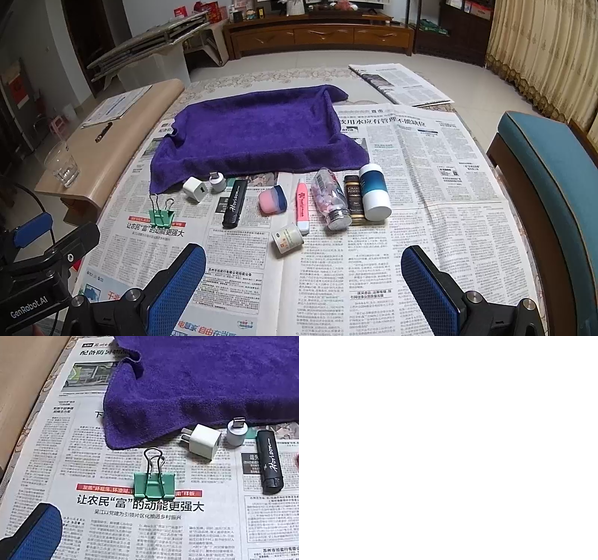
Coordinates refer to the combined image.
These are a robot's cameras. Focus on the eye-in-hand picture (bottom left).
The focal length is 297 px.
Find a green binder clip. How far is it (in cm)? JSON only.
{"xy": [154, 477], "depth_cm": 29.4}
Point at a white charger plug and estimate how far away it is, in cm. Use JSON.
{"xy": [205, 442], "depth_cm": 31.5}
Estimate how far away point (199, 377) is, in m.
0.42
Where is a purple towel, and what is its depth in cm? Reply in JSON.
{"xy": [230, 371], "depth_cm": 43.0}
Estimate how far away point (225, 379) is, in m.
0.42
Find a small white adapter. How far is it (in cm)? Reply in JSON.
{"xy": [236, 432], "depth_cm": 32.9}
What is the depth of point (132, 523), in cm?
27.8
